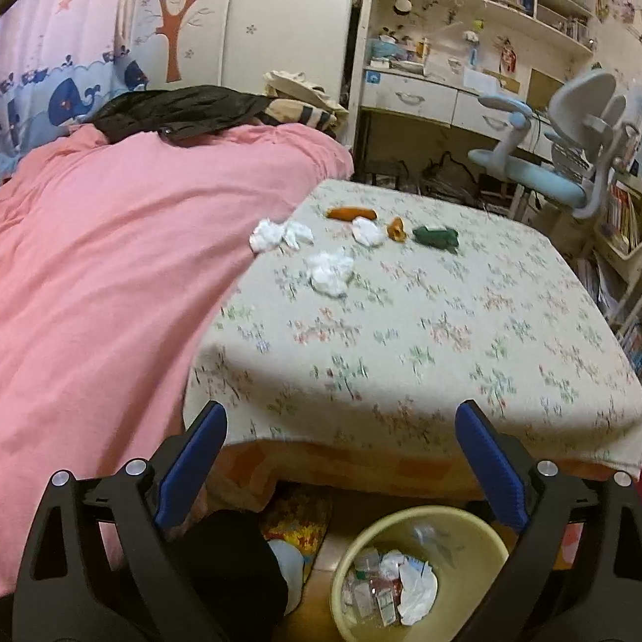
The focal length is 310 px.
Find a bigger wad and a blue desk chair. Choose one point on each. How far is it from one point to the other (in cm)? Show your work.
Bigger wad: pixel (330, 272), depth ≈ 29.2 cm
Blue desk chair: pixel (545, 180), depth ≈ 64.3 cm
Difference across the image ≈ 68.7 cm
Depth difference = 64.3 − 29.2 = 35.1 cm
Distance = √(difference across the image² + depth difference²) = √(68.7² + 35.1²) = 77.1 cm
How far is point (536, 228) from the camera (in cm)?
106.9
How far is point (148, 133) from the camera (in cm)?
53.7
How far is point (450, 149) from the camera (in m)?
1.555
